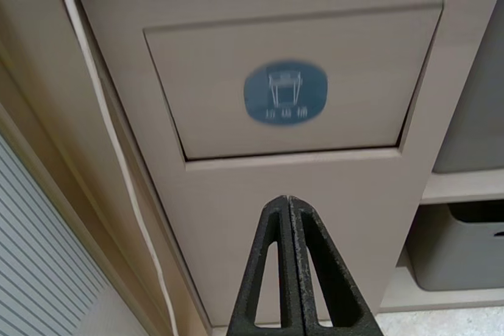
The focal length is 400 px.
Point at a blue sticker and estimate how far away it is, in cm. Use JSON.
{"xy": [284, 90], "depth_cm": 47.5}
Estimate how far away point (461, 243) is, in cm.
79.6
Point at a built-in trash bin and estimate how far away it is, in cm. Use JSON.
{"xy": [476, 243], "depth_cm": 79.5}
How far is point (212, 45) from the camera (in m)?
0.419
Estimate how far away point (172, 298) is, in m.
0.776
